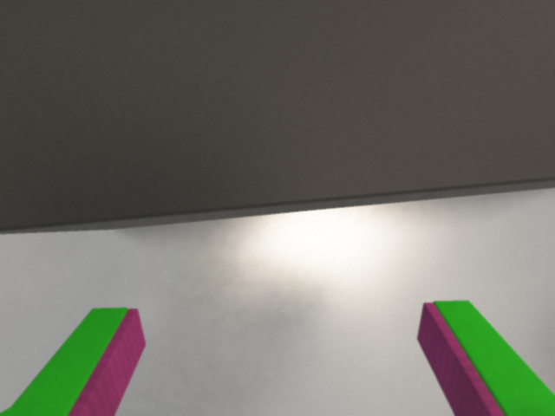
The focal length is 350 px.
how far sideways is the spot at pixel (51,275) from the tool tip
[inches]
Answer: Left 4.1 inches.
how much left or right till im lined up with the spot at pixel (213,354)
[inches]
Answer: Left 1.2 inches.
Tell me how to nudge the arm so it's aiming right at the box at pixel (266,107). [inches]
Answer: Left 0.1 inches / up 1.8 inches.
